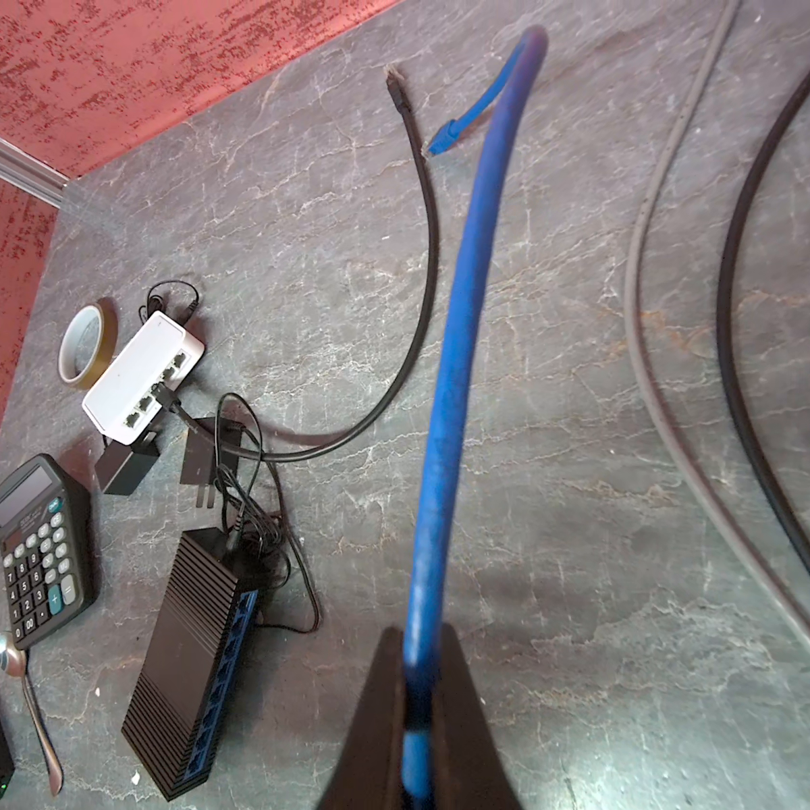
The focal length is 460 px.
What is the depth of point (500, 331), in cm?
27.6
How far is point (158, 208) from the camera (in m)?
0.519
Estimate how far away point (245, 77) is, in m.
0.514
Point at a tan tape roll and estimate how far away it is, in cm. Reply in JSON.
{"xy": [96, 313], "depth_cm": 51.0}
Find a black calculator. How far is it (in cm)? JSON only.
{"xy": [38, 507], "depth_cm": 44.6}
